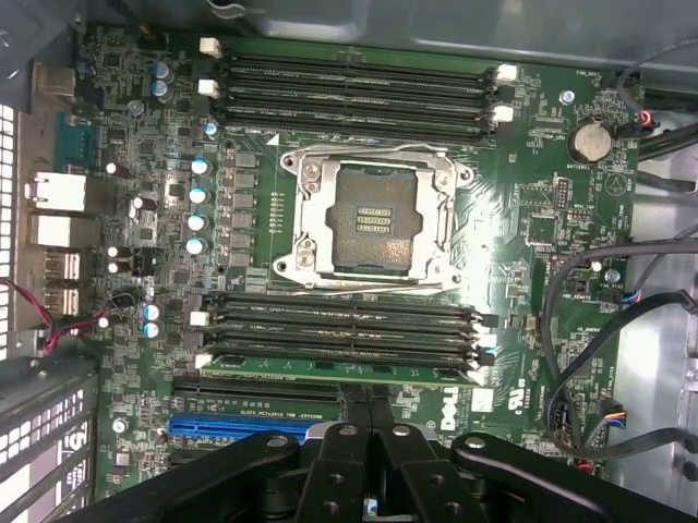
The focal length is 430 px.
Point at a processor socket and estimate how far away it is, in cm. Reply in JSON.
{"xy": [374, 207], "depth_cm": 22.8}
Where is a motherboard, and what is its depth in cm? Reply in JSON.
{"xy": [340, 218], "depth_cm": 22.7}
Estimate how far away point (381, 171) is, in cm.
22.7
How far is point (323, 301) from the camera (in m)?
0.230
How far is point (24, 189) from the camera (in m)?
0.193
